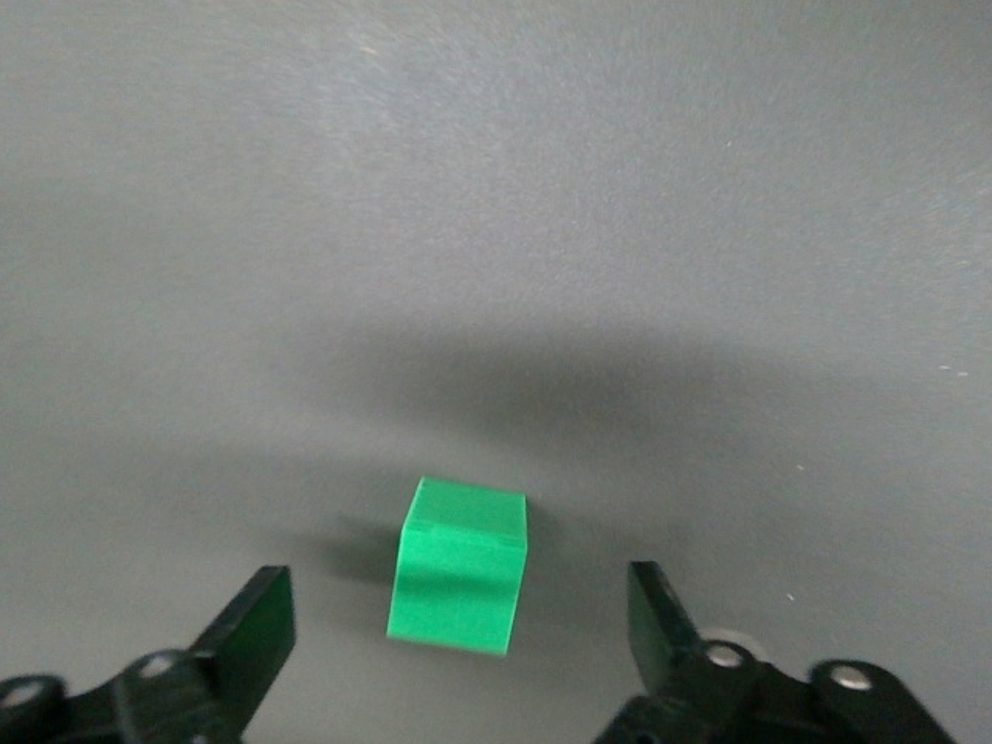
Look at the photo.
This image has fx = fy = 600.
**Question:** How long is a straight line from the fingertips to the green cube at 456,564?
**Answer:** 0.012 metres

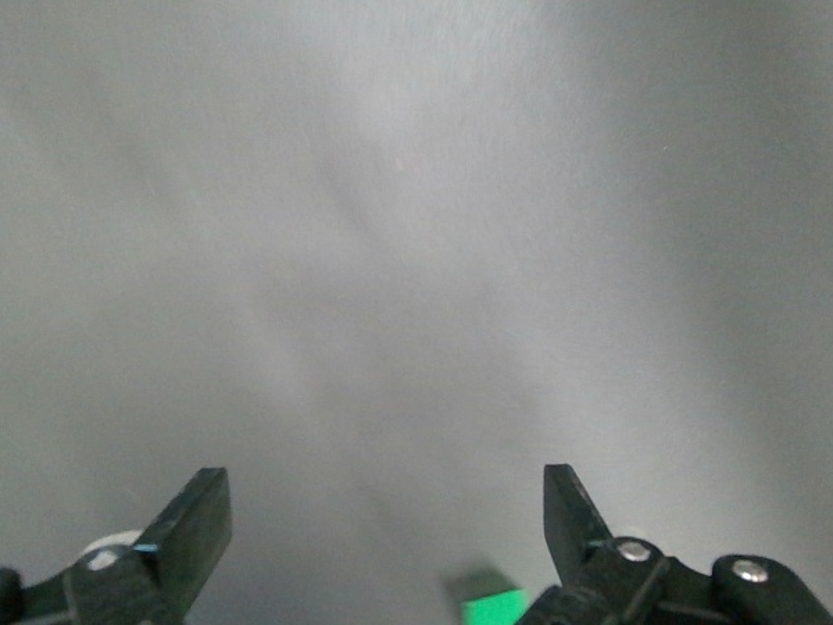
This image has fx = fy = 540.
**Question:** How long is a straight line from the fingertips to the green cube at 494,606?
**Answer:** 0.210 metres

